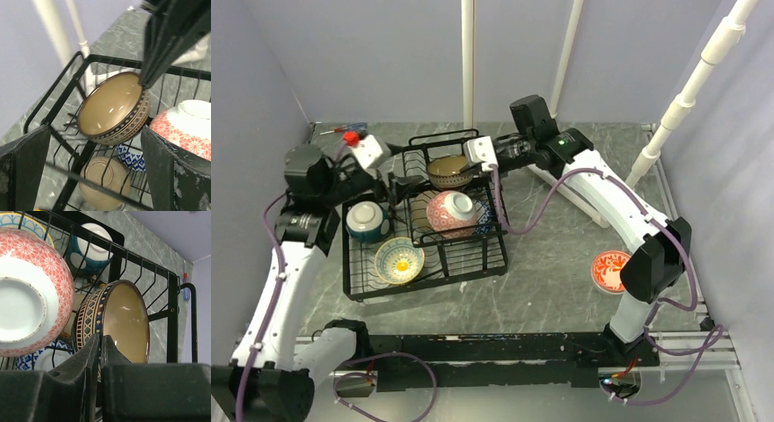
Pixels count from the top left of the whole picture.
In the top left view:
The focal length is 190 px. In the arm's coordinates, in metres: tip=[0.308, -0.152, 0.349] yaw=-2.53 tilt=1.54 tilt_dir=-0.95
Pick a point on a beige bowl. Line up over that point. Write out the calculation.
Beige bowl: pixel (93, 171)
Going straight down, the gripper lands at: (139, 206)
Gap right in the picture ≈ -0.078 m
Gap up in the picture ≈ 0.053 m
Picture right, in the arm's axes = (cos(yaw), sin(yaw)) = (cos(-2.53), sin(-2.53)) = (-0.819, -0.574)
Picture up, in the arm's axes = (-sin(yaw), cos(yaw)) = (0.574, -0.819)
Move = gap right × picture right + gap up × picture up = -0.078 × (-0.819, -0.574) + 0.053 × (0.574, -0.819) = (0.094, 0.001) m
Goal = tip + move = (0.308, -0.152) + (0.094, 0.001) = (0.402, -0.151) m
Distance to move = √(0.094² + 0.001²) = 0.094 m
Already lined up (within 0.02 m)? 0.094 ≥ 0.02, so no
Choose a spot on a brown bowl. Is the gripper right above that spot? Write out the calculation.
Brown bowl: pixel (114, 107)
Going straight down, the gripper lands at: (139, 206)
Gap right in the picture ≈ 0.003 m
Gap up in the picture ≈ 0.069 m
Picture right, in the arm's axes = (cos(yaw), sin(yaw)) = (cos(-2.53), sin(-2.53)) = (-0.819, -0.574)
Picture up, in the arm's axes = (-sin(yaw), cos(yaw)) = (0.574, -0.819)
Move = gap right × picture right + gap up × picture up = 0.003 × (-0.819, -0.574) + 0.069 × (0.574, -0.819) = (0.037, -0.058) m
Goal = tip + move = (0.308, -0.152) + (0.037, -0.058) = (0.345, -0.210) m
Distance to move = √(0.037² + (-0.058)²) = 0.069 m
Lined up (within 0.02 m)? 0.069 ≥ 0.02, so no
